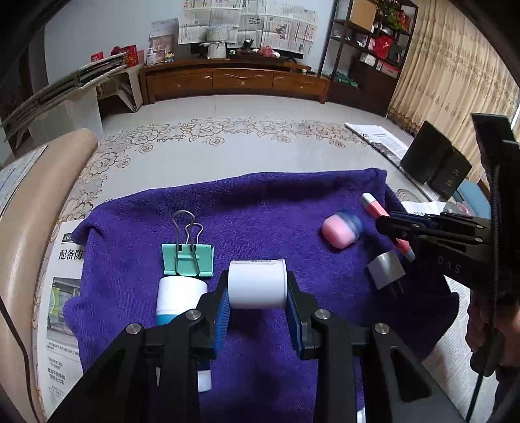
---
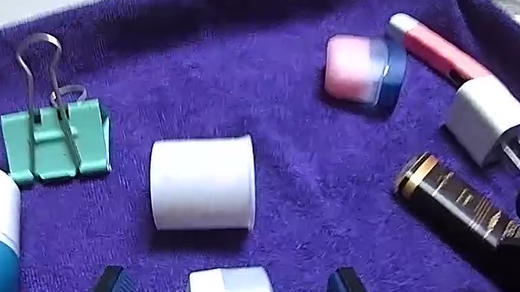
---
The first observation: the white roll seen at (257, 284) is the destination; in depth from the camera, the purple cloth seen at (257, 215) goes closer
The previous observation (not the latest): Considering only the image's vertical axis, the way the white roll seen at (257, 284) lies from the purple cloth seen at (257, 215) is down.
